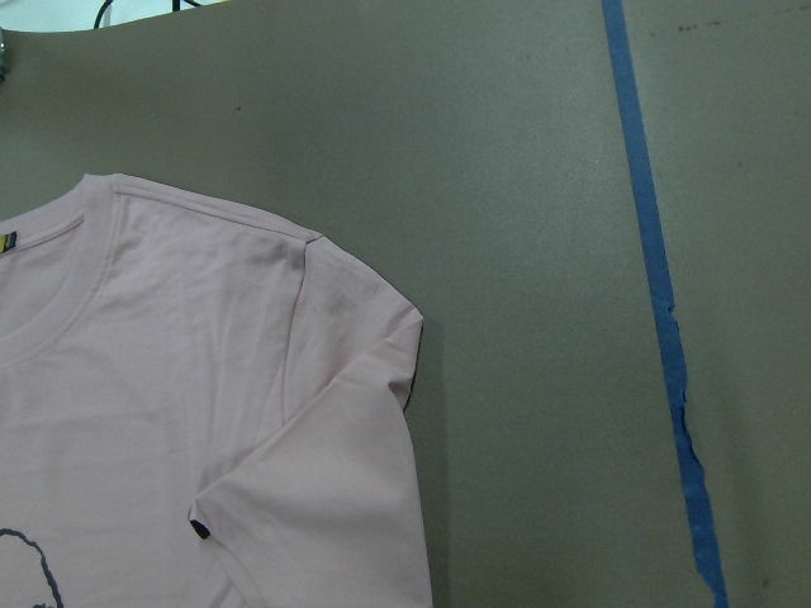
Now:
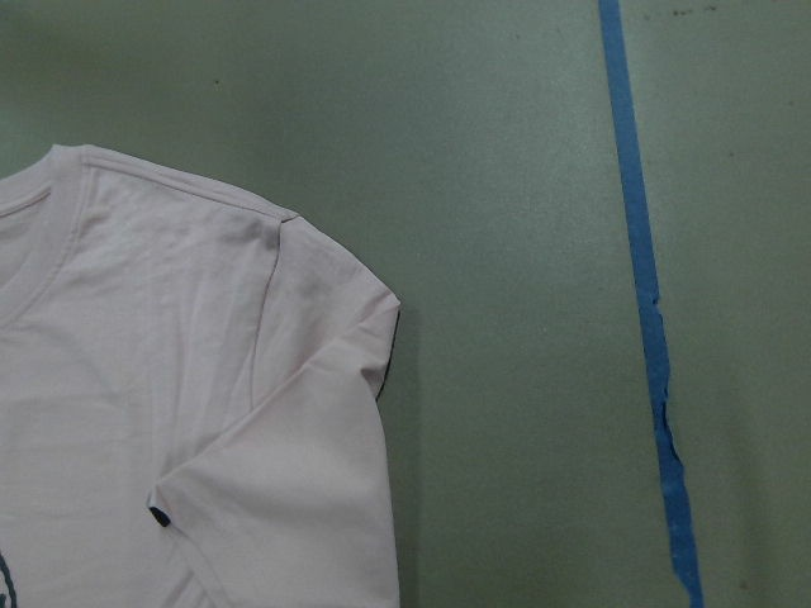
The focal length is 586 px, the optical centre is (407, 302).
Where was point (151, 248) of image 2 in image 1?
[181, 271]
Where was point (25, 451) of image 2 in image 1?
[68, 469]
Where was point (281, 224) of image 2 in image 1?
[307, 245]
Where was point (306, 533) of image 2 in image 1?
[340, 542]
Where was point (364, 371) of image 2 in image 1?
[391, 385]
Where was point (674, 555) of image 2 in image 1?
[697, 555]
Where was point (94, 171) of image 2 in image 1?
[124, 199]
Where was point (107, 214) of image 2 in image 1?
[138, 240]
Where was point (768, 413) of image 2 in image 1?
[784, 415]
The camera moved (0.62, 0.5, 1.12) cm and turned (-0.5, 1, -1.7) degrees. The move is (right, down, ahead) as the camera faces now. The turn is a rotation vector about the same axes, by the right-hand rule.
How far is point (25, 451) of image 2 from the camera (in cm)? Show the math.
Same point in image 1: (68, 469)
Lens distortion: small
Corrected for the turn = (68, 469) rotated by (0.5, -1, 1.7) degrees = (50, 455)
Shift in x = 50 − 25 = 25 px
Pixels from centre = 50 − 407 = -357 px
Depth = (focal length × move right − pixels from centre × move ahead) ÷ shift = (586 × 0.62 − (-357) × 1.12) ÷ 25 = (363.32 − (-399.84)) ÷ 25 = 763.16 ÷ 25 = 30.5 cm
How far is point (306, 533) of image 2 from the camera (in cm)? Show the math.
Same point in image 1: (340, 542)
Lens distortion: small
Corrected for the turn = (340, 542) rotated by (0.5, -1, 1.7) degrees = (323, 534)
Shift in x = 323 − 306 = 17 px
Pixels from centre = 323 − 407 = -84 px
Depth = (focal length × move right − pixels from centre × move ahead) ÷ shift = (586 × 0.62 − (-84) × 1.12) ÷ 17 = (363.32 − (-94.08)) ÷ 17 = 457.4 ÷ 17 = 26.9 cm
